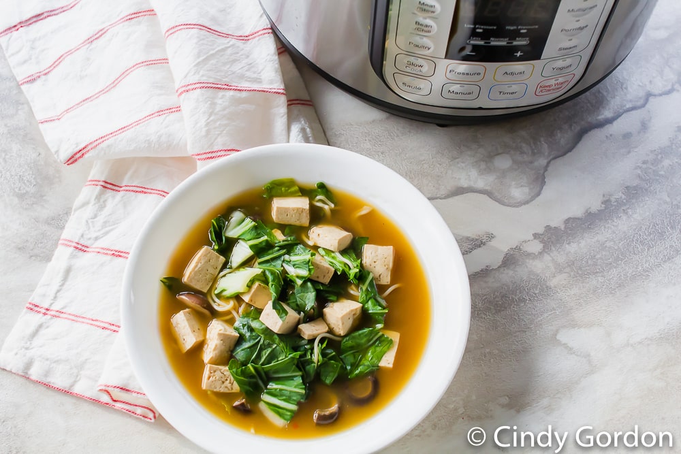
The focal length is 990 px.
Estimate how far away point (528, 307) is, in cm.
63.4
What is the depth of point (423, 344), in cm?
58.8
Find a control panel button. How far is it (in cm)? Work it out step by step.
Pixel: (460, 91)
Opposite edges: (442, 91), (479, 92)
Span in pixels = sqrt((479 - 442)**2 + (92 - 91)**2) = 37 px
Real span ~ 2.3 cm
Distance = focal length * real span / span in pixels = 990 * 2.3 / 37 = 61.5 cm
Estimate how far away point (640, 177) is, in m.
0.671
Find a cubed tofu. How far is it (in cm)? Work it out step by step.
Pixel: (203, 269)
Opposite edges: (191, 286), (214, 251)
Span in pixels = sqrt((214 - 191)**2 + (286 - 251)**2) = 42 px
Real span ~ 2.5 cm
Distance = focal length * real span / span in pixels = 990 * 2.5 / 42 = 58.9 cm
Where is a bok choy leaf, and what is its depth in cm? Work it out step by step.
Pixel: (363, 351)
Opposite edges: (345, 369), (382, 333)
Span in pixels = sqrt((382 - 345)**2 + (369 - 333)**2) = 52 px
Real span ~ 3.1 cm
Distance = focal length * real span / span in pixels = 990 * 3.1 / 52 = 59.0 cm
